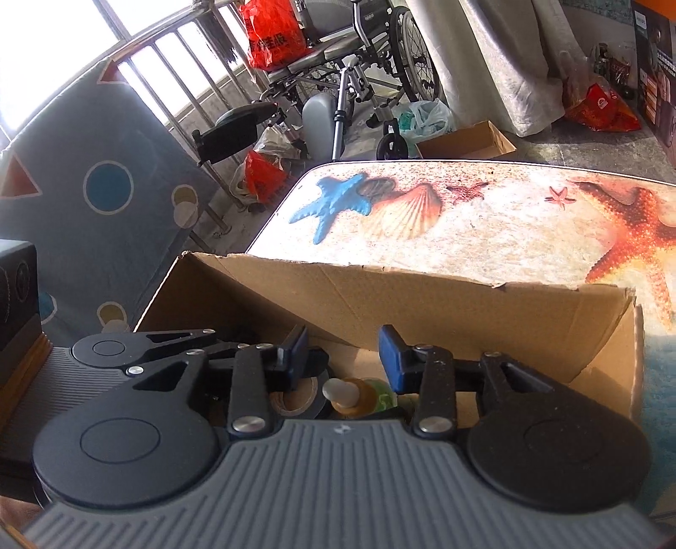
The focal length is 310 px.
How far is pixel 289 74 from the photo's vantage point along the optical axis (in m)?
1.126

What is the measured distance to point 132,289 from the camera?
3.788ft

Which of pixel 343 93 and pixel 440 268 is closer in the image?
pixel 440 268

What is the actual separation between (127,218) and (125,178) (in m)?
0.174

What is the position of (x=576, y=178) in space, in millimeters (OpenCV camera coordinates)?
(254, -90, 270)

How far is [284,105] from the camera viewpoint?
52.99 inches

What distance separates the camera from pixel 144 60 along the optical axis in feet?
3.472

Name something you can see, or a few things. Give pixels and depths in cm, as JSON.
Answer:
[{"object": "dropper bottle", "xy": [359, 395], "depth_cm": 15.4}, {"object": "cardboard box", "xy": [422, 304], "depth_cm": 16.6}]

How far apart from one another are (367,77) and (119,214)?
1.165 metres

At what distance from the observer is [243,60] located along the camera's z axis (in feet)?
4.917

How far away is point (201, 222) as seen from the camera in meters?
1.496

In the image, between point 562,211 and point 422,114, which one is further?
point 422,114

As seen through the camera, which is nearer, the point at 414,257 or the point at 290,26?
the point at 414,257

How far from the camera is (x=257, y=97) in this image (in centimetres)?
162.4

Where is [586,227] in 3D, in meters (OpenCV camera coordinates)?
(0.230, -0.032, 0.237)

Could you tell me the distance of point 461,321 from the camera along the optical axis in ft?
0.525

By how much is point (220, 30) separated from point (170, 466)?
1.950m

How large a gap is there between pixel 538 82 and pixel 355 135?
96.7 centimetres
